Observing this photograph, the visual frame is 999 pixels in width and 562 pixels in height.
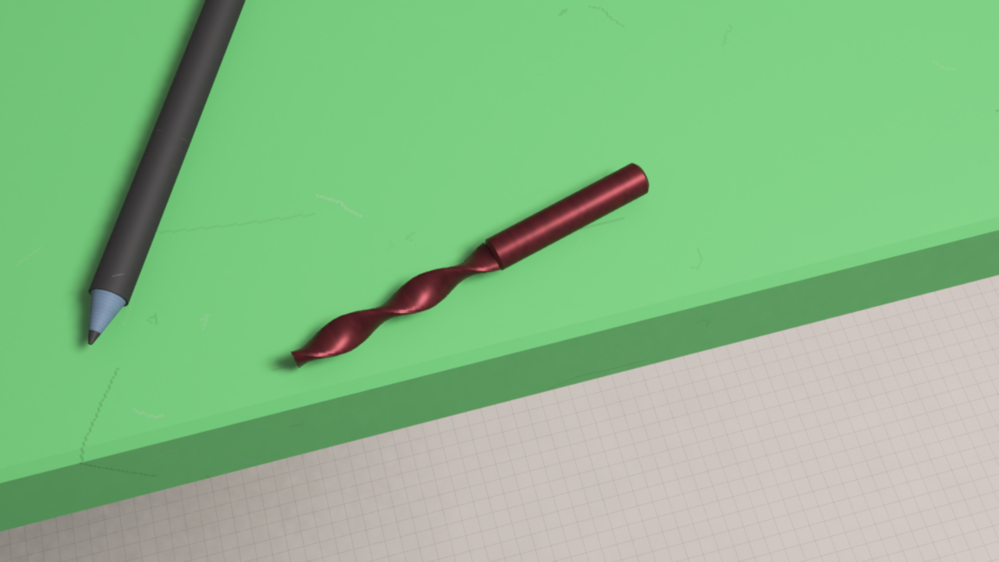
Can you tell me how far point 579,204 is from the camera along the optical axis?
9.65 inches

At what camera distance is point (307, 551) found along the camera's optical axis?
40.20 inches

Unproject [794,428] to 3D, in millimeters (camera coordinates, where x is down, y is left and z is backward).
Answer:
(125, -251, -1057)

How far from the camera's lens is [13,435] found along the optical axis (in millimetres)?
234

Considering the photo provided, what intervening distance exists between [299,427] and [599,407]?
0.84 m

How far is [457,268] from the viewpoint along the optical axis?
0.786 ft

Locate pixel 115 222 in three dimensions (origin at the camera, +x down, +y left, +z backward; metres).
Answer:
(-0.012, 0.076, -0.247)

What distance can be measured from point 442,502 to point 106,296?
818 mm

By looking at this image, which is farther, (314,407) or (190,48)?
(190,48)

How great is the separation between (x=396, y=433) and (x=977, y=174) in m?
0.84

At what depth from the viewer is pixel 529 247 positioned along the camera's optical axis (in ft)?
0.80

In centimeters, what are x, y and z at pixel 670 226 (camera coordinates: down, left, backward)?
(-1.1, -3.4, -25.0)

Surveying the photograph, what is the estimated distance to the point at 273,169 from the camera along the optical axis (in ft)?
0.85

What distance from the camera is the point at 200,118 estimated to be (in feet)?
0.86

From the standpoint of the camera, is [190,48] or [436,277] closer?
[436,277]

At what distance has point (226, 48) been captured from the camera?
26.8 cm

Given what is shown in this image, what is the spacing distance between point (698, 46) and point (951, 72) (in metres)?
0.05

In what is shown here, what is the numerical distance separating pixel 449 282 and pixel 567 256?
25 mm

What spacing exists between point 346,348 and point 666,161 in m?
0.08

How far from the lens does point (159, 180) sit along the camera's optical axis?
0.25 meters
